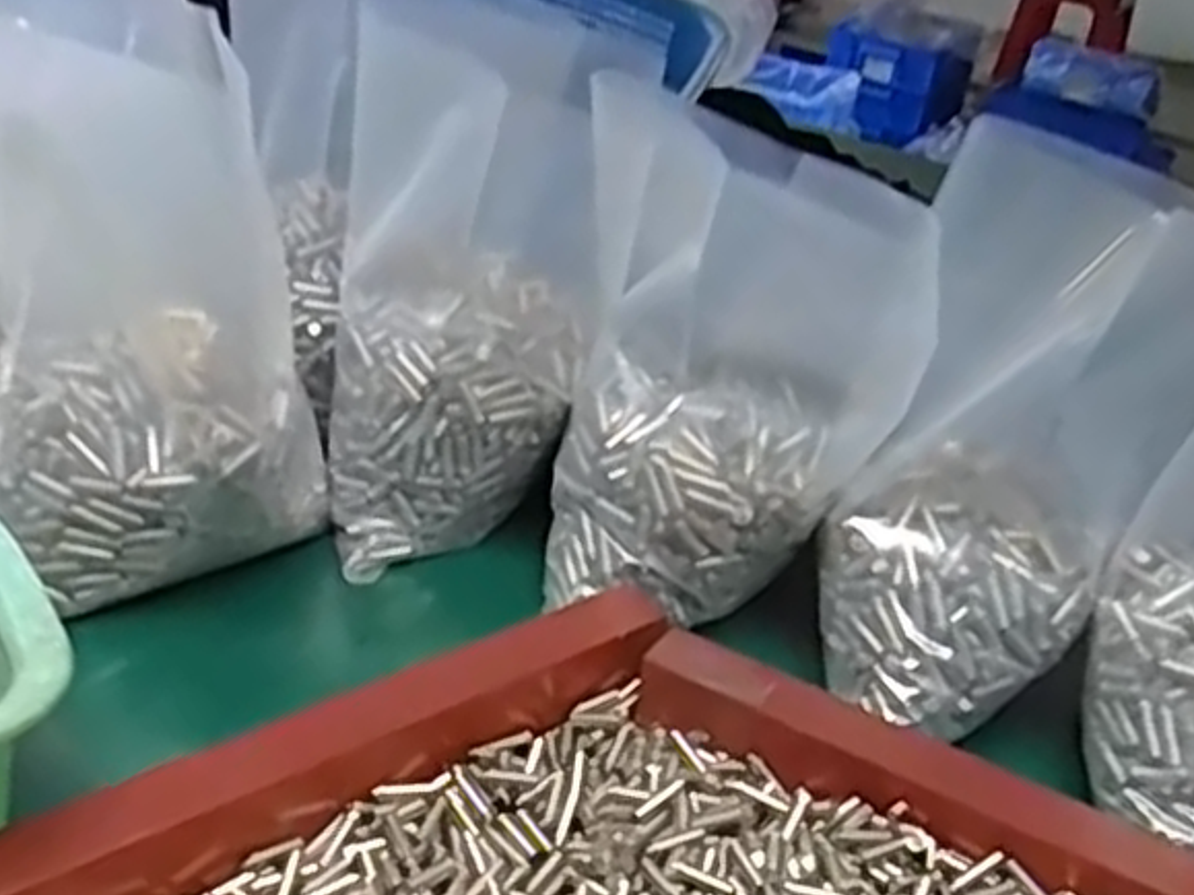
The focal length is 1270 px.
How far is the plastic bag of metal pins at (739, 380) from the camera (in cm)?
52.4
